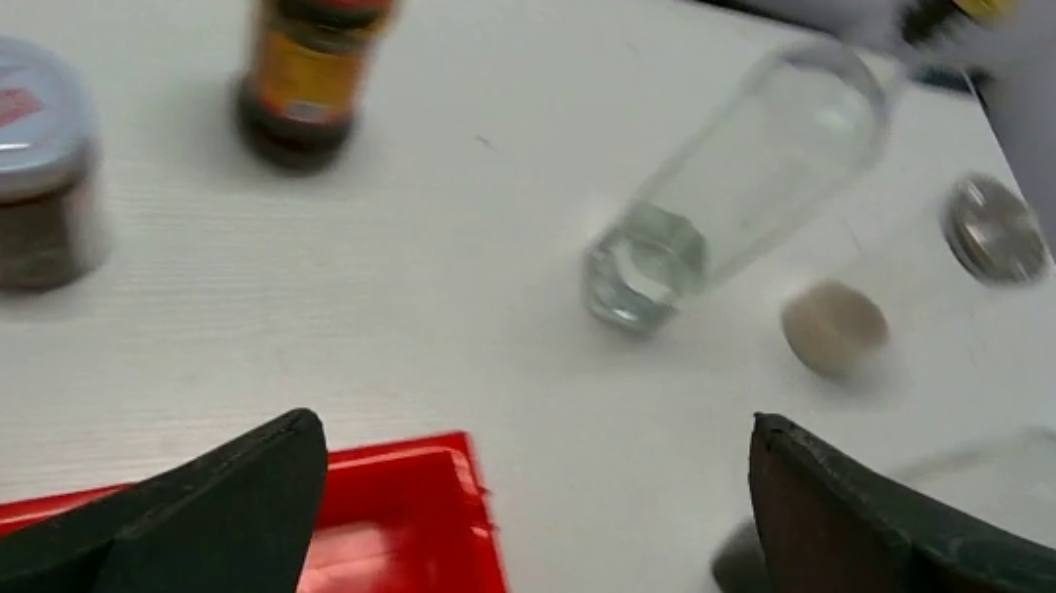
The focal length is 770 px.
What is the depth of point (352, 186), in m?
0.434
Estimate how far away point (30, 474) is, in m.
0.314
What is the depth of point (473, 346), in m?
0.428
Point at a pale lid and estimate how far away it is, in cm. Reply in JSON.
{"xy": [12, 160], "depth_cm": 26.9}
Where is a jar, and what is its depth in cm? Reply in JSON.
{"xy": [313, 24], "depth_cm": 32.8}
